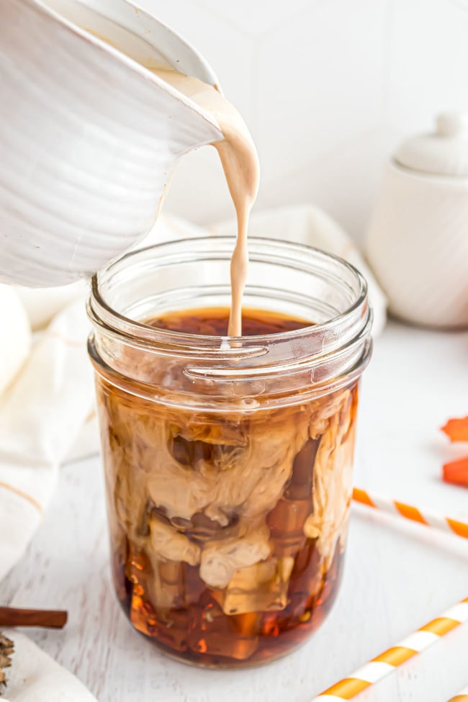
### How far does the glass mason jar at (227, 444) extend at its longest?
0.129 metres

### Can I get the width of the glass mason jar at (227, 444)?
0.076 metres

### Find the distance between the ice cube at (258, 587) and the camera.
0.368 metres

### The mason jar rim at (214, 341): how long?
0.083 metres

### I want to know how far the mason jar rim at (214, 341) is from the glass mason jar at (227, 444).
0.031 metres

